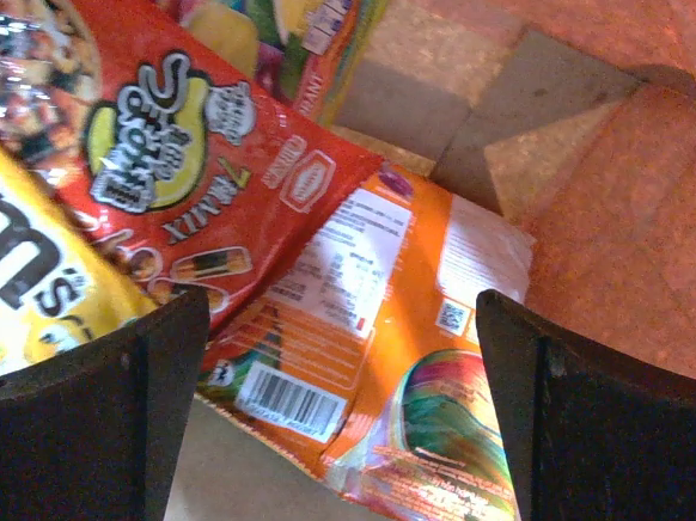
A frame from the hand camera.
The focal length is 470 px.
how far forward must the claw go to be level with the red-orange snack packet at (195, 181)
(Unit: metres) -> 0.038 m
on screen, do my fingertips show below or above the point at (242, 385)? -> Above
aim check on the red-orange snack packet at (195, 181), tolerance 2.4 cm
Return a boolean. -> False
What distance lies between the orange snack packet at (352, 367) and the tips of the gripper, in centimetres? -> 3.1 cm
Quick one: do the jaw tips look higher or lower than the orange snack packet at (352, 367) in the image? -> Higher
